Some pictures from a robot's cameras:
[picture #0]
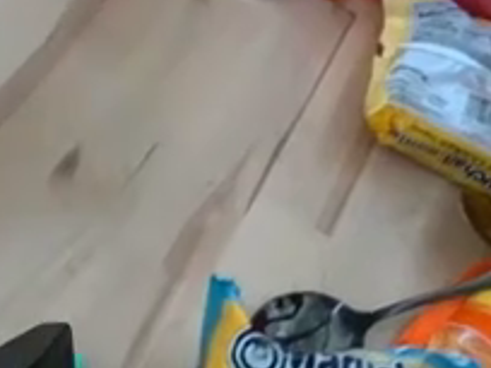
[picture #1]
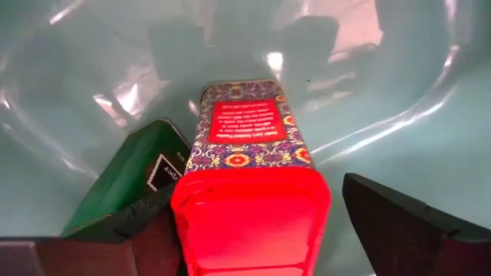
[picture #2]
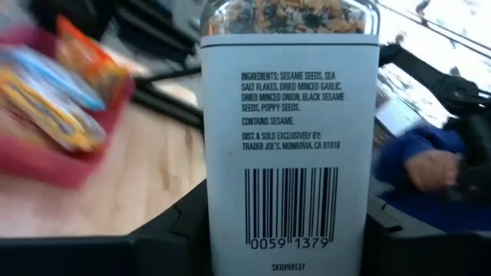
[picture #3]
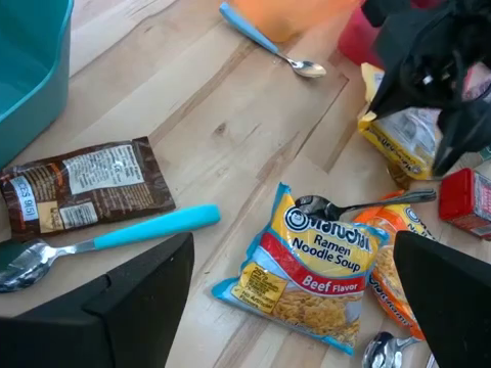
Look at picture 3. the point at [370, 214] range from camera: 365 millimetres.
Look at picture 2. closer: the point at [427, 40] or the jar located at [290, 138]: The jar located at [290, 138].
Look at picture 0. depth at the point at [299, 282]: 377 millimetres.
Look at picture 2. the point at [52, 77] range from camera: 351 millimetres.
